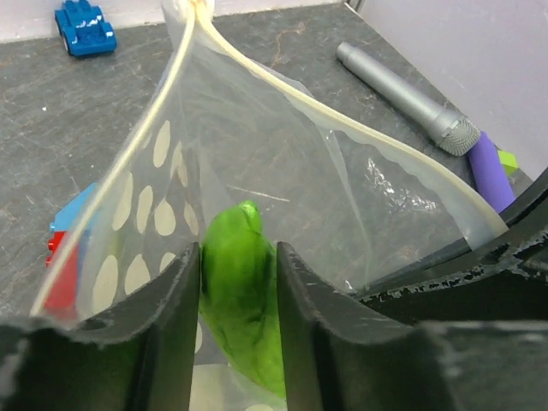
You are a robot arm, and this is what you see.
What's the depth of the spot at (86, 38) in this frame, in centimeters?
43 centimeters
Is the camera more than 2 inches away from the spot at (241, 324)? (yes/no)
Yes
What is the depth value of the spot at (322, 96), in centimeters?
51 centimeters
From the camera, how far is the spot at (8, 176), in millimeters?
331 millimeters
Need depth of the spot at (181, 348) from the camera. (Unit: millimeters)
94 millimeters
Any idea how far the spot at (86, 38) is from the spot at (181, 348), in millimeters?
458 millimeters
